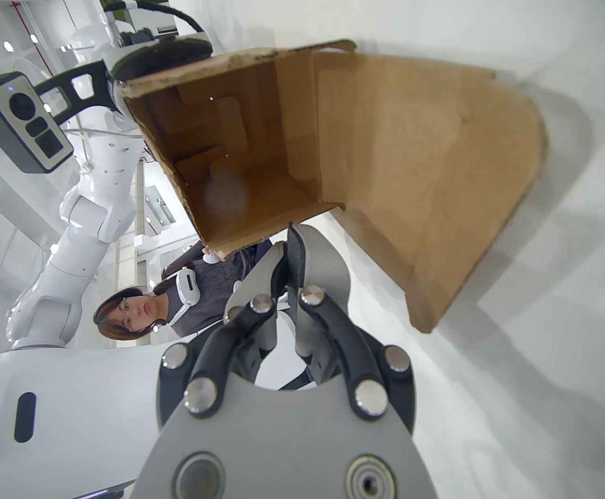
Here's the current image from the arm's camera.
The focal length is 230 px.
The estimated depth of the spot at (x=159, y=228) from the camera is 6233 mm.
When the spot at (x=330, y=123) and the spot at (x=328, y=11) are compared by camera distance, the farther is the spot at (x=330, y=123).
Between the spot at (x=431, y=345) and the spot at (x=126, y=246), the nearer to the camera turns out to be the spot at (x=431, y=345).
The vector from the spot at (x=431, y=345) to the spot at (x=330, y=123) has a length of 108 mm.
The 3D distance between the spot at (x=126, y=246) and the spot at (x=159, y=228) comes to 931 mm.
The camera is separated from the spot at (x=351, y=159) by 96 mm.
